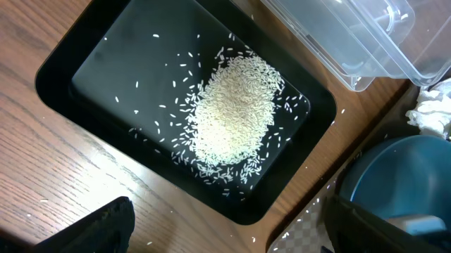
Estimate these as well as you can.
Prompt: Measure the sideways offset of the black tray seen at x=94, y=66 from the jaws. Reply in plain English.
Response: Taken left-right from the claw, the black tray is located 5.6 inches left.

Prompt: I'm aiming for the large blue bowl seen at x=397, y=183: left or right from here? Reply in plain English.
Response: Horizontally, the large blue bowl is offset from the gripper to the right.

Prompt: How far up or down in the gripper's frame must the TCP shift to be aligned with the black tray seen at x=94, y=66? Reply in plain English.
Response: The up/down offset of the black tray seen at x=94, y=66 from the tool axis, in the gripper's own frame, is 0.9 inches up.

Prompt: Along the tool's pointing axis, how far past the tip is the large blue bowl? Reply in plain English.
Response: Along the tool axis, the large blue bowl sits beyond the tool tip by 8.0 inches.

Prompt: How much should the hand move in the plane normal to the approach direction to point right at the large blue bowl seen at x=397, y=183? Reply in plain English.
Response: To line the gripper up with the large blue bowl seen at x=397, y=183 in its own frame, it should move 10.2 inches right and 6.2 inches down.

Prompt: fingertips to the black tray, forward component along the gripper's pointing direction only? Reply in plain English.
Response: The axial distance from the jaws to the black tray is 6.9 inches.

